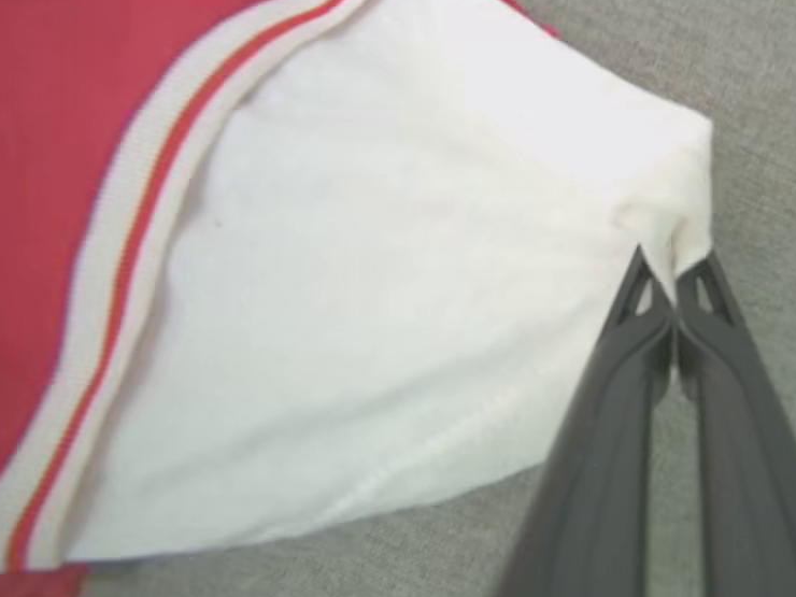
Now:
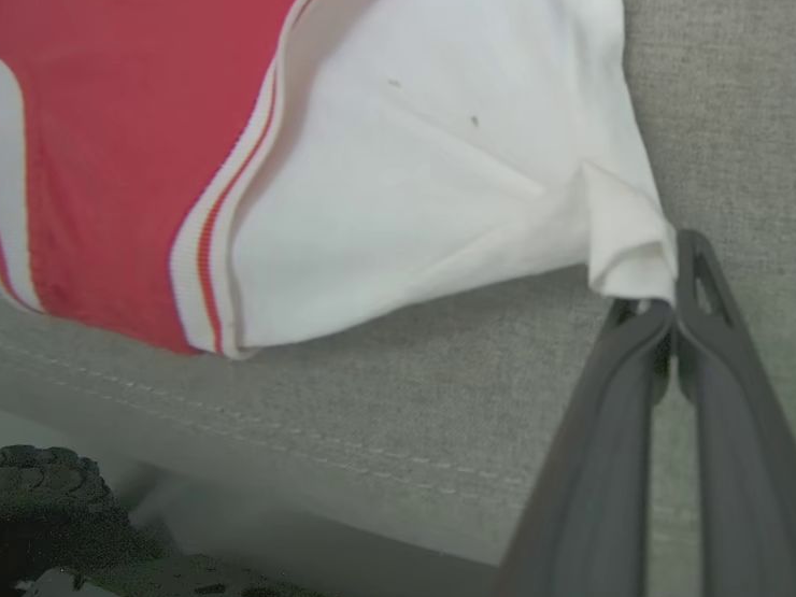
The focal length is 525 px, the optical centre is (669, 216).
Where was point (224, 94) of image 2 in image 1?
out of view
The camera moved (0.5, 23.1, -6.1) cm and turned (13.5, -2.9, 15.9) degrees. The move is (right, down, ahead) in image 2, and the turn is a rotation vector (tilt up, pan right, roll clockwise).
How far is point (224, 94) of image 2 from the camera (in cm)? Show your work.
Same point in image 1: out of view, so can't triangulate
Estimated depth ≈ 15.6 cm
